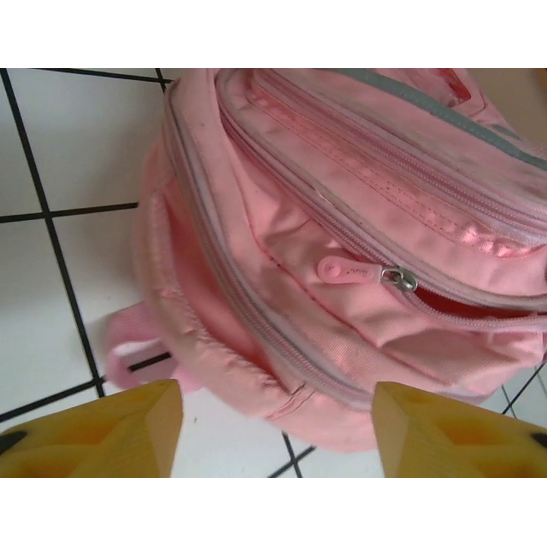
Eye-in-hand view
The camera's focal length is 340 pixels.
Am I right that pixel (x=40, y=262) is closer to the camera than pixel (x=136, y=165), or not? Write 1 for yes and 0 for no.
1
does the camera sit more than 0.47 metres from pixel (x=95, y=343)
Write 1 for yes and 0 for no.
0
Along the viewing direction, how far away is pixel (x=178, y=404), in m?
0.091 metres
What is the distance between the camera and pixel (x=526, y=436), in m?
0.063 metres
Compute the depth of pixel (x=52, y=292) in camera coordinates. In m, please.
0.184 metres
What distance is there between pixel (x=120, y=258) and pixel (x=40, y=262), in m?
0.042 metres
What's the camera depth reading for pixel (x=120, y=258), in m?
0.208 metres
